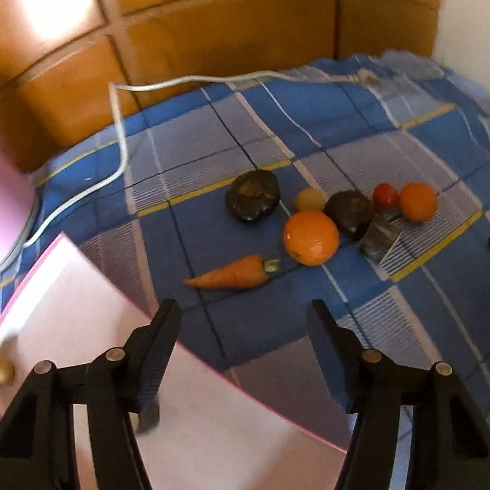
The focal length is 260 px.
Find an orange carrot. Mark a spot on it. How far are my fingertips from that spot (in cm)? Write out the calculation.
Where the fingertips would meet: pixel (241, 301), depth ~ 13.1 cm
Orange carrot: pixel (247, 272), depth ~ 17.7 cm
Forward = object depth - fingertip depth = 17.7 - 13.1 = 4.6 cm
Right of the fingertips ~ 0.4 cm
Down from the fingertips ~ -0.8 cm
Distance = sqrt(forward**2 + right**2 + down**2) = sqrt(4.6**2 + 0.4**2 + (-0.8)**2) = 4.7 cm
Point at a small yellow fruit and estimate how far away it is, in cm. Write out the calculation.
Pixel: (308, 200)
Edge pixels: (294, 199), (324, 199)
Apparent size = 324 - 294 = 30 px
Real size ~ 2.5 cm
Depth = focal length * real size / apparent size = 260 * 2.5 / 30 = 21.7 cm
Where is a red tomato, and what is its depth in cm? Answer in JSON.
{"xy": [386, 198], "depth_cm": 20.1}
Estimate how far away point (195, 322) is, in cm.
17.6
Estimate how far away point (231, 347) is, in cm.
16.4
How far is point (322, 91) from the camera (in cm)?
30.0
